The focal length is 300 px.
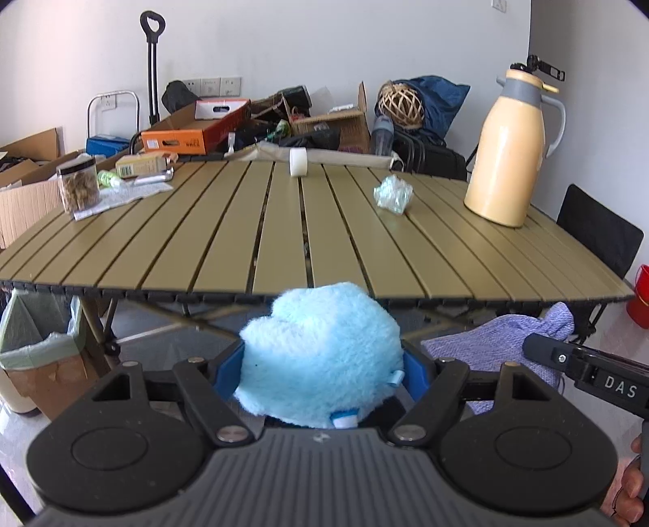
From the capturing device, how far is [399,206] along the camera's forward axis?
48.5cm

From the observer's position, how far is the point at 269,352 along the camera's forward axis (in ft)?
0.384

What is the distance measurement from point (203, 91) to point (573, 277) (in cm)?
138.3

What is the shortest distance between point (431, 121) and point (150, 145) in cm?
100.4

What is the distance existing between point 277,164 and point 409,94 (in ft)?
2.290

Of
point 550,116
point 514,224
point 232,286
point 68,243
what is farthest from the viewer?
point 550,116

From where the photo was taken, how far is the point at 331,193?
0.552 meters

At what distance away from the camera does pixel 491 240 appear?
45.4 centimetres

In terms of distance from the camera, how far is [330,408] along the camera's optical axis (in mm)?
112

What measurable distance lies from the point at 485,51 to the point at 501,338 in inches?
60.12

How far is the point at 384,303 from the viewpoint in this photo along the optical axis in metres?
0.296

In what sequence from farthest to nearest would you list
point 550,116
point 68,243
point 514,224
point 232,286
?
point 550,116
point 514,224
point 68,243
point 232,286

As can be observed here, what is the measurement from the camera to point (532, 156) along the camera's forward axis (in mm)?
445

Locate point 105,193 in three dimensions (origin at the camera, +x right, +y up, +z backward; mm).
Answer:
(-456, 160, -497)

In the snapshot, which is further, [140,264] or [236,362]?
[140,264]

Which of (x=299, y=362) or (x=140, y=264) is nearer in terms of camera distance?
(x=299, y=362)

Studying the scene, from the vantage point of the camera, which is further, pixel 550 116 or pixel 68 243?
pixel 550 116

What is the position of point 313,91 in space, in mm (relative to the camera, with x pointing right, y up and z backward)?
(-44, 756, -1120)

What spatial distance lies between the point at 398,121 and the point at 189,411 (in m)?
1.237

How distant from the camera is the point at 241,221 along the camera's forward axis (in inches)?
16.46

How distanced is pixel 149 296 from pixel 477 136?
1532 millimetres

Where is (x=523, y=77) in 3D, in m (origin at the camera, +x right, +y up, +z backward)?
(0.380, 0.366, -0.392)

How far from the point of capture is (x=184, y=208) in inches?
17.61
